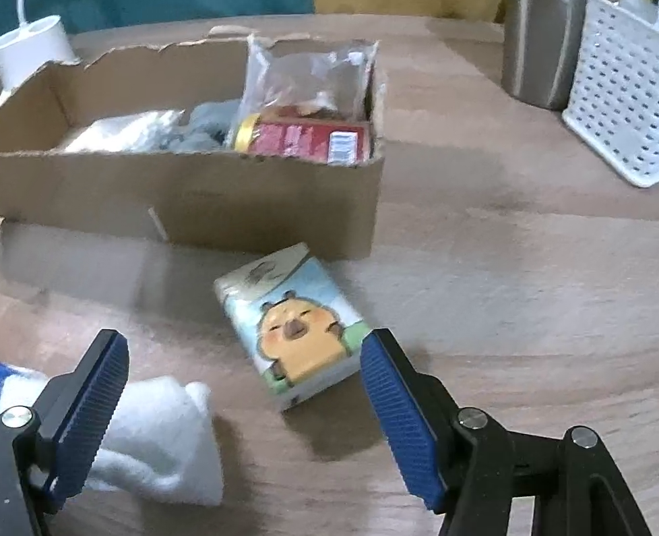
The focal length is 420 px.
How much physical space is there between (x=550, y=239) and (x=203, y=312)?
19.7 cm

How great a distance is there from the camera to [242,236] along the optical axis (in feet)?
0.670

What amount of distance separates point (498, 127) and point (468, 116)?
26 mm

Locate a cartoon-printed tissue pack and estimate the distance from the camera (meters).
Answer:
(294, 323), 0.163 meters

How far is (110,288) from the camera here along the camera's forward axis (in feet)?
0.650

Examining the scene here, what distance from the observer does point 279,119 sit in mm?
190

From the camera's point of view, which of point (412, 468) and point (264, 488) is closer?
point (412, 468)

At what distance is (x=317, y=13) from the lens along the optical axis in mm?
454

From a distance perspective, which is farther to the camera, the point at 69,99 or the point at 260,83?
the point at 69,99

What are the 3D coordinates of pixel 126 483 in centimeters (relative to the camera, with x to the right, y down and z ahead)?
(-6.5, 7.6, 11.6)

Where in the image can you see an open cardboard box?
(183, 188)

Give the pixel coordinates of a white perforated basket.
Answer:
(631, 100)

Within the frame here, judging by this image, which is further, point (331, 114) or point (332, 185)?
point (331, 114)

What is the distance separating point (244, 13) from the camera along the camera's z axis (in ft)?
1.488

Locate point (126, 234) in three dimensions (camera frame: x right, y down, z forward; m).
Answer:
(-0.116, -0.018, 0.217)

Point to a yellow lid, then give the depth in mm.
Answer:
[246, 133], 183 mm

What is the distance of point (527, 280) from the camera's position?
20.4 centimetres

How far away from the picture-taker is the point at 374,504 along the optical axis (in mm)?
142

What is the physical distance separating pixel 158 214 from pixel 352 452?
14.6cm

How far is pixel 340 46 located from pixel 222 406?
0.209m

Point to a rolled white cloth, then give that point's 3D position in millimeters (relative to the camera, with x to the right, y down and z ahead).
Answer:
[163, 437], at (-53, 59, 125)

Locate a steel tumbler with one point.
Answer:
[547,13]

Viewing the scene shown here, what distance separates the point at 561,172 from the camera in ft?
0.843
